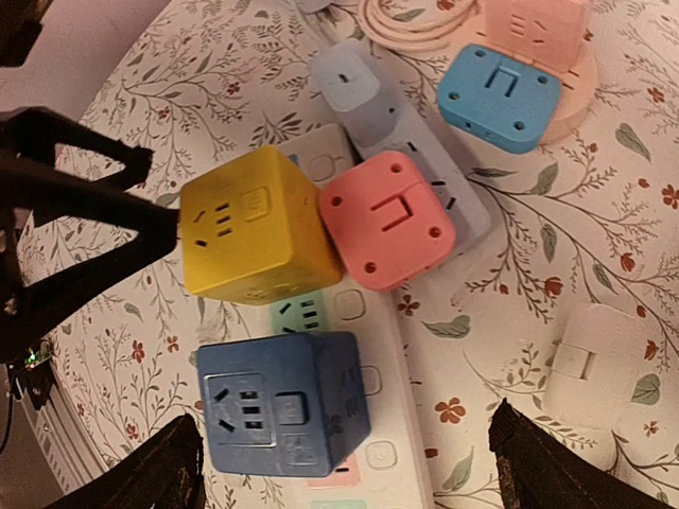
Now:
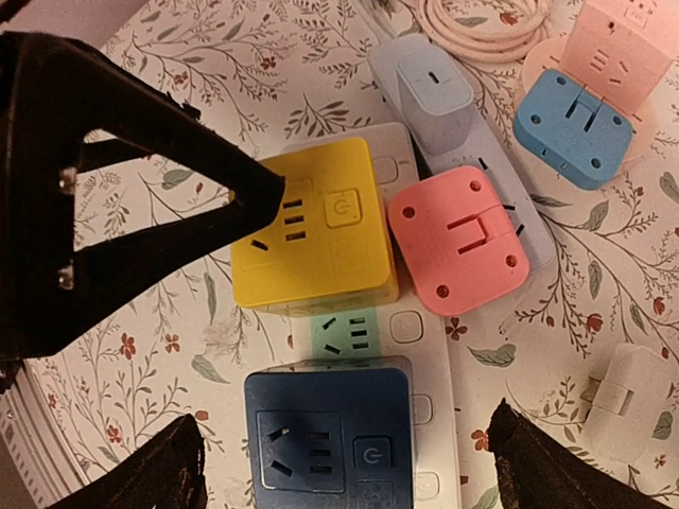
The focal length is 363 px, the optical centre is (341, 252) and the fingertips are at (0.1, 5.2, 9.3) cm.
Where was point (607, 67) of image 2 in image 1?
[526, 29]
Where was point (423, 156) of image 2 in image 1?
[358, 149]
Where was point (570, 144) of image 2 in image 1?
[490, 113]
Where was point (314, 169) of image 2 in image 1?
[235, 175]
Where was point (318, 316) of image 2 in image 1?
[275, 303]
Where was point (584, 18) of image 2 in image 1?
out of view
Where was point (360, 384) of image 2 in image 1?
[275, 348]
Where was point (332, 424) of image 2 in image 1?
[259, 384]
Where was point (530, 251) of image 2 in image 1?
[463, 222]
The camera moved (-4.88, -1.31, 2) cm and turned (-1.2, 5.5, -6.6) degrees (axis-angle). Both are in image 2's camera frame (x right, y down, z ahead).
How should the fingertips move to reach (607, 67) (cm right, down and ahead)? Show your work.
In image 1: (526, 29)
Lens distortion: too large to triangulate
Depth ≈ 15.2 cm
Right of the camera ≈ 15.5 cm
Down from the camera ≈ -10.8 cm
Offset = (right, down, depth) - fingertips = (15.5, -10.8, 15.2) - (0.1, 5.2, 9.3) = (15.4, -16.0, 5.9) cm
Between the fingers? no
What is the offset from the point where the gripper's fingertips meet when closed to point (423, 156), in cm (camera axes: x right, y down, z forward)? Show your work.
In image 1: (358, 149)
Lens distortion: small
Without the rotation = (358, 149) rotated by (1.2, -5.5, 6.6) degrees = (335, 142)
Parallax in x = 335 - 423 = -88 px
Pixels from centre = 335 - 341 = -6 px
Depth = (focal length · move right - pixels from centre · move ahead) / parallax = (363 · (-4.88) - (-6) · 2) / (-88) = (-1771.44 - (-12)) / (-88) = -1759.44 / (-88) = 20.0 cm
Right of the camera ≈ 4.7 cm
Down from the camera ≈ -5.5 cm
Offset = (right, down, depth) - fingertips = (4.7, -5.5, 20.0) - (0.1, 5.2, 9.3) = (4.6, -10.7, 10.7) cm
Between the fingers? no
